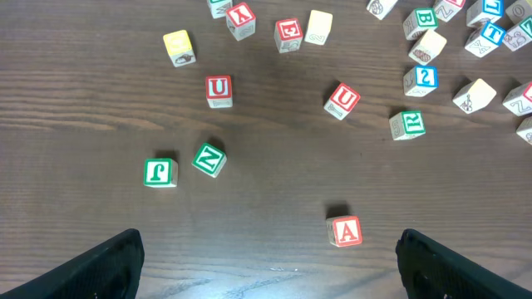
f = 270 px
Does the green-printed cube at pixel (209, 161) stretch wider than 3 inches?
no
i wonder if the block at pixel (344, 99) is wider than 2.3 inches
no
